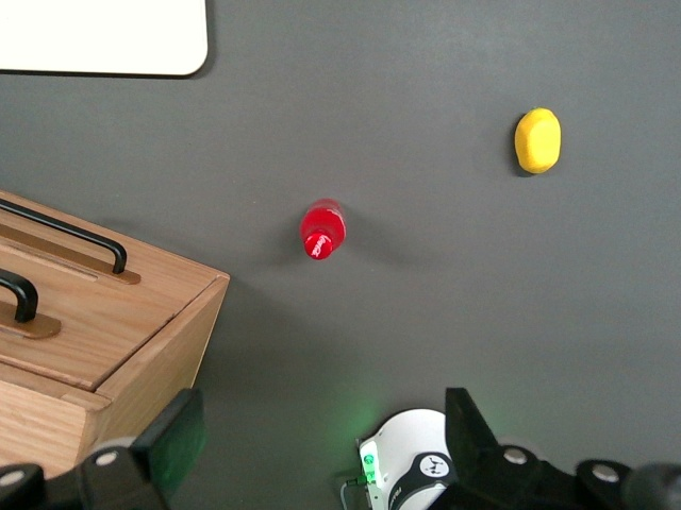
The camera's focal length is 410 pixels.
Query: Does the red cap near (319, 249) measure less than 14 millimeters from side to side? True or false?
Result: false
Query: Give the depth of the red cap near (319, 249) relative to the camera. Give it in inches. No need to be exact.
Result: approx. 15 inches
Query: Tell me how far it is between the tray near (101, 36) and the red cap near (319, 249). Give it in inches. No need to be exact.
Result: approx. 16 inches
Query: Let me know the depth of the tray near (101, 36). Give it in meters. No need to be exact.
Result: approx. 0.50 meters
